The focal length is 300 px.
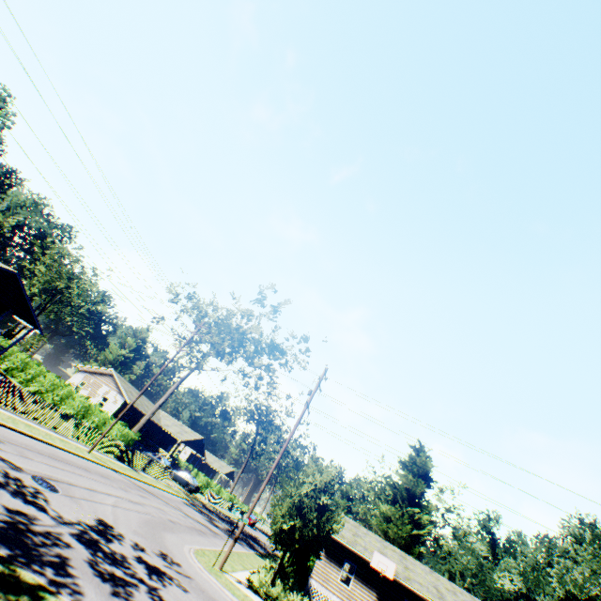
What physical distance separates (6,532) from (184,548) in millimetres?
10126

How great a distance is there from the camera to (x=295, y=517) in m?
15.9

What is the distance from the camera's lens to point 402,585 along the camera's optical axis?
2388 cm

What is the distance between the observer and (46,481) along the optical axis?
430 inches

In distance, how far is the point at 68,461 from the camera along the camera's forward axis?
1532cm

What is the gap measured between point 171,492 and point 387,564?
64.3ft

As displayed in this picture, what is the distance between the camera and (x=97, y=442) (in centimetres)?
2042

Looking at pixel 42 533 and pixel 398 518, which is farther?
pixel 398 518

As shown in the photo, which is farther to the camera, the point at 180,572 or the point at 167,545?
the point at 167,545

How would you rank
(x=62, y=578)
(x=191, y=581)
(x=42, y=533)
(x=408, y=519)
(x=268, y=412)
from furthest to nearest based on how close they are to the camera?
(x=268, y=412) → (x=408, y=519) → (x=191, y=581) → (x=42, y=533) → (x=62, y=578)

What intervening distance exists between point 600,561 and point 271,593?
178 feet

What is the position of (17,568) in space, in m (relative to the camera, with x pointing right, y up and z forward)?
(-5.31, -5.03, 5.63)

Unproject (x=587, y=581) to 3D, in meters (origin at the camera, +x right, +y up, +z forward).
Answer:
(34.22, -33.55, 35.84)

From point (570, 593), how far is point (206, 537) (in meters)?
47.6

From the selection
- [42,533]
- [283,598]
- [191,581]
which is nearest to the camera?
[42,533]

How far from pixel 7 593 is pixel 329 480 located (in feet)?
50.3

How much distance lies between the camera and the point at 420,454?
3906 cm

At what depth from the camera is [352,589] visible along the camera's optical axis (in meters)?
24.0

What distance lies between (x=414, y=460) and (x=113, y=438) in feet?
117

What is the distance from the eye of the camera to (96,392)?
41.8 meters

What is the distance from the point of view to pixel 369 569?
970 inches

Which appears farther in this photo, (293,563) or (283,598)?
(293,563)

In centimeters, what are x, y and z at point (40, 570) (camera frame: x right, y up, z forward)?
(-534, -555, 618)
